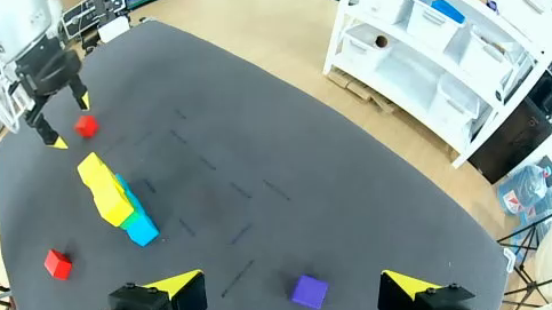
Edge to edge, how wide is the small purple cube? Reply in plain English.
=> Width-wise, the small purple cube comes in at 0.031 m.
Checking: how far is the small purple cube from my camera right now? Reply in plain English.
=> The small purple cube appears at a camera distance of 0.235 m.
